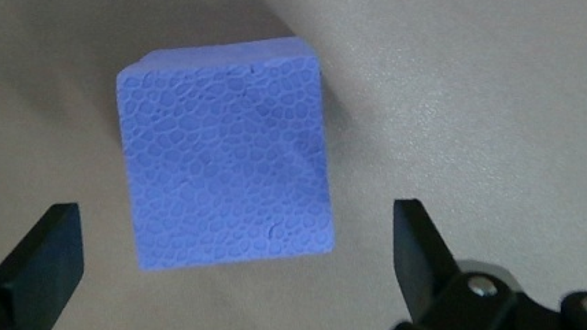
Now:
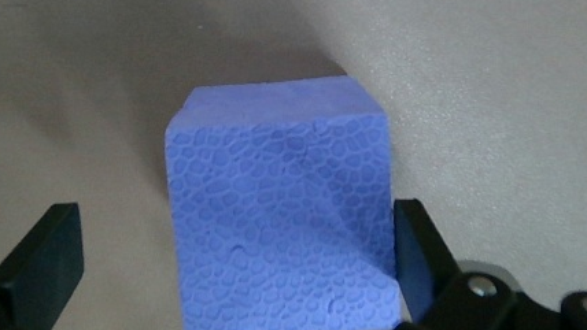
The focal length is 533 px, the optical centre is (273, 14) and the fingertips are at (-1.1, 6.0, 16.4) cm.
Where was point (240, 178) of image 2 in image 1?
[185, 117]
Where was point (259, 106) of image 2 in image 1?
[207, 57]
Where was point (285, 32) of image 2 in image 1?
out of view
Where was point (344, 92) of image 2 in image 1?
[287, 46]
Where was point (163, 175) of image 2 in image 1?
[117, 118]
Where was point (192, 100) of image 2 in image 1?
[149, 57]
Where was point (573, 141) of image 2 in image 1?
[504, 97]
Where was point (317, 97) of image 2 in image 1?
[260, 50]
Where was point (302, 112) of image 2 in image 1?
[243, 59]
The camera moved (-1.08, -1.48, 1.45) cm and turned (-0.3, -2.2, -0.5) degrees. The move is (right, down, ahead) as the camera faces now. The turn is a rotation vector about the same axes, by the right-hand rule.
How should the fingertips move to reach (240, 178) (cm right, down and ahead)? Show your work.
Match in image 1: (185, 117)
Lens distortion: small
Without the rotation = (185, 117) rotated by (0.3, 2.2, 0.5) degrees = (205, 113)
Disparity in y = 113 - 178 = -65 px
Pixels from centre = 113 - 14 = 99 px
Depth = (focal length * move down - pixels from centre * move ahead) / disparity = (533 * (-1.48) - 99 * 1.45) / (-65) = (-788.84 - 143.55) / (-65) = -932.39 / (-65) = 14.3 cm
Right of the camera = (x - centre x) * depth / focal length = (240 - 273) * 14.3 / 533 = -0.9 cm
Down from the camera = (y - centre y) * depth / focal length = (178 - 14) * 14.3 / 533 = 4.4 cm
Offset = (right, down, depth) - fingertips = (-0.9, 4.4, 14.3) - (-1.1, 6.0, 16.4) = (0.2, -1.6, -2.1) cm
Between the fingers? maybe
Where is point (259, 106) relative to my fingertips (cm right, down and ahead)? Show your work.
Match in image 1: (207, 57)
Lens distortion: small
Without the rotation = (207, 57) rotated by (0.3, 2.2, 0.5) degrees = (227, 54)
Disparity in y = 54 - 106 = -52 px
Pixels from centre = 54 - 14 = 40 px
Depth = (focal length * move down - pixels from centre * move ahead) / disparity = (533 * (-1.48) - 40 * 1.45) / (-52) = (-788.84 - 58) / (-52) = -846.84 / (-52) = 16.3 cm
Right of the camera = (x - centre x) * depth / focal length = (259 - 273) * 16.3 / 533 = -0.4 cm
Down from the camera = (y - centre y) * depth / focal length = (106 - 14) * 16.3 / 533 = 2.8 cm
Offset = (right, down, depth) - fingertips = (-0.4, 2.8, 16.3) - (-1.1, 6.0, 16.4) = (0.7, -3.2, -0.1) cm
Between the fingers? no
